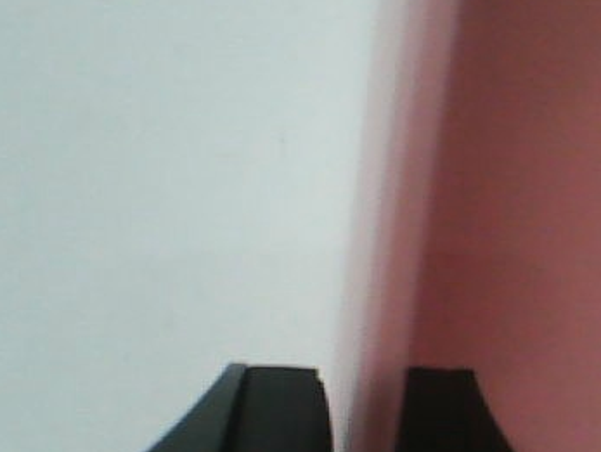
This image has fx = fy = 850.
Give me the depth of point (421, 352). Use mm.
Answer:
around 182 mm
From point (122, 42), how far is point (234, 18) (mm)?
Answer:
around 24 mm
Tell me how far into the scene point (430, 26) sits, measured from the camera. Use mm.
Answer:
around 179 mm
